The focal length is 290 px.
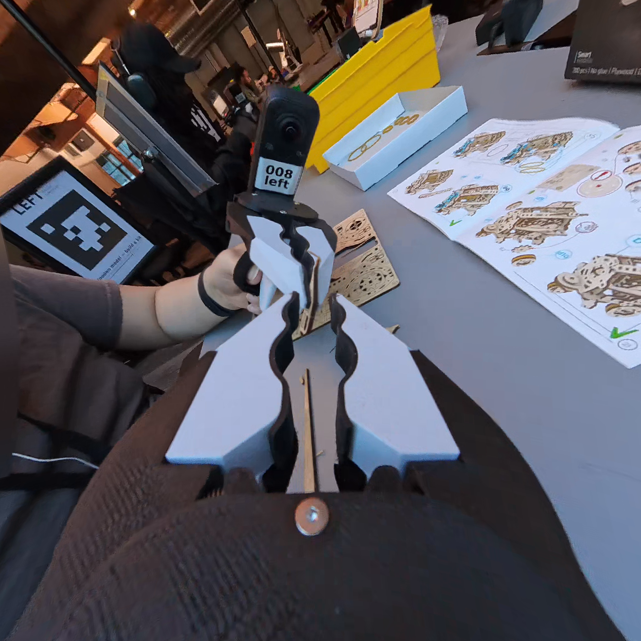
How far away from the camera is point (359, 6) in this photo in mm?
1047

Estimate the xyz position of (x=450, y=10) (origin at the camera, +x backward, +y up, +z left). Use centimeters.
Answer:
(-304.3, 331.1, -138.4)

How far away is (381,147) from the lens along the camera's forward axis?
47.8 cm

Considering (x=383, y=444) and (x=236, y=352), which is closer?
(x=383, y=444)

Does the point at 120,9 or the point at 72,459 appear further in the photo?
the point at 120,9

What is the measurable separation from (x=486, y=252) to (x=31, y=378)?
0.45 meters

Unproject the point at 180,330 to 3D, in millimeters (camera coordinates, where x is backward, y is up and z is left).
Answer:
(-418, -15, 206)

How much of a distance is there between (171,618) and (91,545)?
2.2 centimetres

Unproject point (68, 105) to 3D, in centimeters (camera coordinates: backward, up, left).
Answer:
(-486.8, 372.6, 437.0)

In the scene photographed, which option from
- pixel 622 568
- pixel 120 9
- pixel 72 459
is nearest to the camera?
pixel 622 568

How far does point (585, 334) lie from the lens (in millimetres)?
152

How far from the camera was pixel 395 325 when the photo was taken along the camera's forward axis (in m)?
0.23

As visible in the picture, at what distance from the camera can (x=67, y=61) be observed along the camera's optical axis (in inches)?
50.00

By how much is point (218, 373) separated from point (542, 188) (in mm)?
273

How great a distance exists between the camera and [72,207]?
0.72 metres

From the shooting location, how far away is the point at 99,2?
11.942ft

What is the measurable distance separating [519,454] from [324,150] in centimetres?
59.5

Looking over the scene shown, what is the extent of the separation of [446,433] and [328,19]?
23.261 feet

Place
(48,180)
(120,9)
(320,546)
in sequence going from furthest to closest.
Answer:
(120,9) > (48,180) > (320,546)

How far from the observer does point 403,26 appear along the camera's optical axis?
536 mm

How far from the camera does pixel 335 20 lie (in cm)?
442.1

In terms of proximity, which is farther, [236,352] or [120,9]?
[120,9]

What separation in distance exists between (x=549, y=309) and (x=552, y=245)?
5.1cm
